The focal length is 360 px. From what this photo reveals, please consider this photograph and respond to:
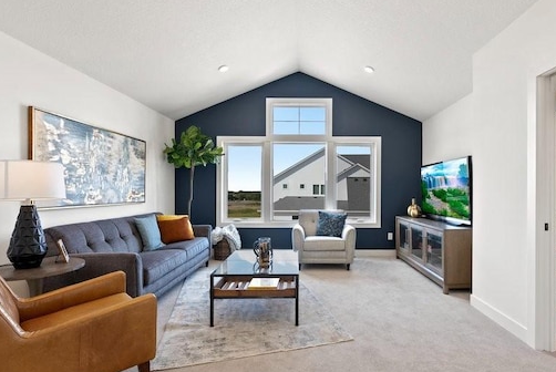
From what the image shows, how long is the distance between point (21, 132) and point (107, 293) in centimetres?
164

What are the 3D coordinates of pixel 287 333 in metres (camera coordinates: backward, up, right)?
(-2.73, -1.15, 0.08)

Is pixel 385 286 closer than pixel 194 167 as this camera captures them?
Yes

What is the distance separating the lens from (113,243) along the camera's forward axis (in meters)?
3.77

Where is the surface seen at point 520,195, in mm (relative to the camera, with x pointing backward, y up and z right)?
(-2623, -73, 1877)

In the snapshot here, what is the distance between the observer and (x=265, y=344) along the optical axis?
255 centimetres

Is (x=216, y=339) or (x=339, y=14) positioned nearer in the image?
(x=216, y=339)

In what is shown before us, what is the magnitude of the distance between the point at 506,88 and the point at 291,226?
3900mm

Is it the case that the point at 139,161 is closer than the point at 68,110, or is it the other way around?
the point at 68,110

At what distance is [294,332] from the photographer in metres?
2.74

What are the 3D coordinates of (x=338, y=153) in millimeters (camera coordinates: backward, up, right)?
(-6149, 564, 1060)

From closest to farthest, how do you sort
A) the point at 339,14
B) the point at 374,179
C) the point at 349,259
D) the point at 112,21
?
the point at 112,21 → the point at 339,14 → the point at 349,259 → the point at 374,179

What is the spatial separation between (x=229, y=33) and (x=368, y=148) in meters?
3.15

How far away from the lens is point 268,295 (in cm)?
288

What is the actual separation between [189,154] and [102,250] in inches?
96.6

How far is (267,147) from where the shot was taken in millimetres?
6187

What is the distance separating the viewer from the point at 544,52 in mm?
2385

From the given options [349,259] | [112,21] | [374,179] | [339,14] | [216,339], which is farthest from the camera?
[374,179]

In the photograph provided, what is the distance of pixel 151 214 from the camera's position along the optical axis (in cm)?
492

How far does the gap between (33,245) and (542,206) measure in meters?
3.49

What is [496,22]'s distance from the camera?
9.39 feet

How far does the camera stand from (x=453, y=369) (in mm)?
2112

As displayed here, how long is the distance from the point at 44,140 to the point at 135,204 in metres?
1.76
